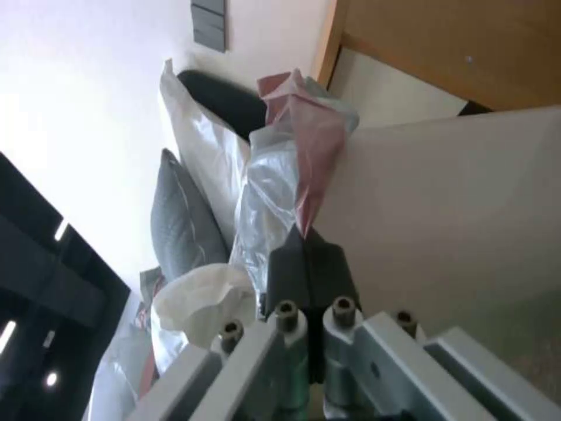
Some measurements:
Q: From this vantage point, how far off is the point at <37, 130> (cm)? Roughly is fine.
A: 121 cm
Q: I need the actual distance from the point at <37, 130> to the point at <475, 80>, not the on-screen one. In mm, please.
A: 1560 mm
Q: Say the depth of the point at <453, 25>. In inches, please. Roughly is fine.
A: 13 in
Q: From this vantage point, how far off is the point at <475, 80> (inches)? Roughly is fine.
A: 12 in
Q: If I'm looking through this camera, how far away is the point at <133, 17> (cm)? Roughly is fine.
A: 76 cm
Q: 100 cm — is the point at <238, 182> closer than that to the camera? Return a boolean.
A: true
